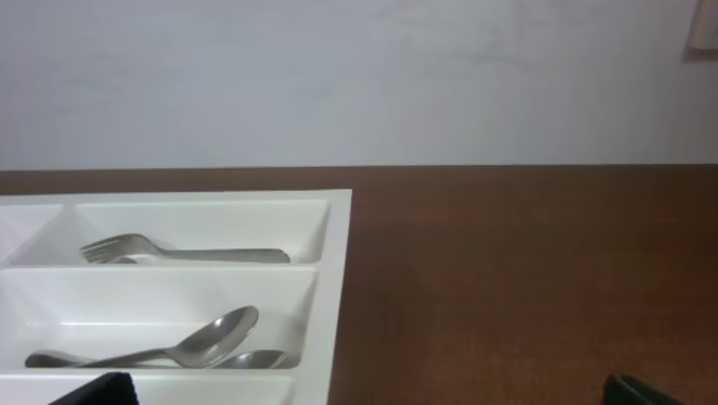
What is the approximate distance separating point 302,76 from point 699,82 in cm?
46.7

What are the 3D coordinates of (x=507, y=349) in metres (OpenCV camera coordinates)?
(0.103, 0.101, 0.329)

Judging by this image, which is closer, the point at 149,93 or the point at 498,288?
the point at 498,288

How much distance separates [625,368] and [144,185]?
0.54 meters

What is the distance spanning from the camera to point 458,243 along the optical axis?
0.45 meters

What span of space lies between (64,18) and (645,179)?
2.323 feet

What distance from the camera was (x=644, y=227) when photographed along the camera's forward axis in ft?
1.53

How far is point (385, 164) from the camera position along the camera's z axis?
0.63 m

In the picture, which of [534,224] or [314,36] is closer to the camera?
[534,224]

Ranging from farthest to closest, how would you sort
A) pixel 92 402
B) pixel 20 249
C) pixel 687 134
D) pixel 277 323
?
pixel 687 134 > pixel 20 249 > pixel 277 323 > pixel 92 402

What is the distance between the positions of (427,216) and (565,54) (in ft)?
0.84

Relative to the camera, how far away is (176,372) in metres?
0.26

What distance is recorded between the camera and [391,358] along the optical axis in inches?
12.85

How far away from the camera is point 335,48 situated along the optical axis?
56.8cm

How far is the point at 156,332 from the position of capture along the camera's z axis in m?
0.35

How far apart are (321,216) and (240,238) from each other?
0.08m

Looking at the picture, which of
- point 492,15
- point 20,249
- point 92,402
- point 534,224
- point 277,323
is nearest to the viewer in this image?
point 92,402

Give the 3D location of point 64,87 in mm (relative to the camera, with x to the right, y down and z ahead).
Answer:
(-367, -144, 606)

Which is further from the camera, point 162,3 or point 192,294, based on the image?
point 162,3

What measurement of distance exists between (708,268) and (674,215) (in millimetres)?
96

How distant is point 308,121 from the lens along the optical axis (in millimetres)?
608

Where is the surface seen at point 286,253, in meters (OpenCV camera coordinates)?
(-0.064, 0.045, 0.422)

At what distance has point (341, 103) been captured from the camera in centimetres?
59.6
